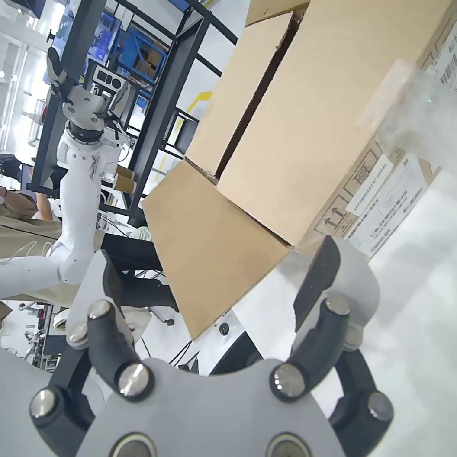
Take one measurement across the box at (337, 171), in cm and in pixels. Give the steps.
Actual span ~ 32.8 cm
Edges: (209, 102), (409, 210)
Span in the image = sqrt((409 - 209)**2 + (210 - 102)**2) = 227 px
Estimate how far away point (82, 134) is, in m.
0.414
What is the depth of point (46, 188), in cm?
72.4
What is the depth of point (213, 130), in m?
0.324
